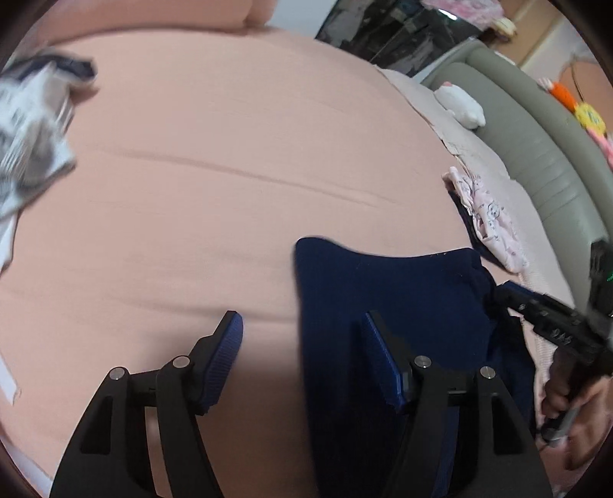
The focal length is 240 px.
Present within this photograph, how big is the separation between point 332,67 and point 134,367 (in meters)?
0.701

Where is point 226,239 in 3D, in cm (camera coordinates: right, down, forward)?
(-4.6, -0.8, 13.7)

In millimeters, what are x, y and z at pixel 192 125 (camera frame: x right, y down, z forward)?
(-100, -117, 174)

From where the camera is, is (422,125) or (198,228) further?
(422,125)

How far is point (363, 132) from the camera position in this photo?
0.299 metres

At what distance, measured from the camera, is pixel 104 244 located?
0.332 ft

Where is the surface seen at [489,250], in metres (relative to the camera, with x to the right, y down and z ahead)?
(0.328, -0.006, 0.316)

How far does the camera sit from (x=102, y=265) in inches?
3.79

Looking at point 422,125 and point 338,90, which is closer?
point 338,90

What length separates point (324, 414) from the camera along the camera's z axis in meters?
0.104

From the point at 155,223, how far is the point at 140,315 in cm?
5.6

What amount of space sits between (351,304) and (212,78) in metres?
0.315

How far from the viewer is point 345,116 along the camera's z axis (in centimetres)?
30.6

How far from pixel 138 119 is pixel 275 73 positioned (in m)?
0.258

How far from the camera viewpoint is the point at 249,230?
5.80 inches

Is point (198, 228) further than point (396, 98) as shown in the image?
No

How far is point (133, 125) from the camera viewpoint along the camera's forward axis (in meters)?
0.148

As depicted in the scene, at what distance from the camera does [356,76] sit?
1.714ft

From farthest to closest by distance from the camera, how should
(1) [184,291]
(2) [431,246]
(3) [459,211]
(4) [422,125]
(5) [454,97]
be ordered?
(5) [454,97]
(4) [422,125]
(3) [459,211]
(2) [431,246]
(1) [184,291]

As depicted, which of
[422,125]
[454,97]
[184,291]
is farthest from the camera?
[454,97]

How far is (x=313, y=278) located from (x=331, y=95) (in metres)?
0.350

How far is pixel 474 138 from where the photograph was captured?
652 millimetres

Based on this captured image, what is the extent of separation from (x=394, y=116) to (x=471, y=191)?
0.802 ft
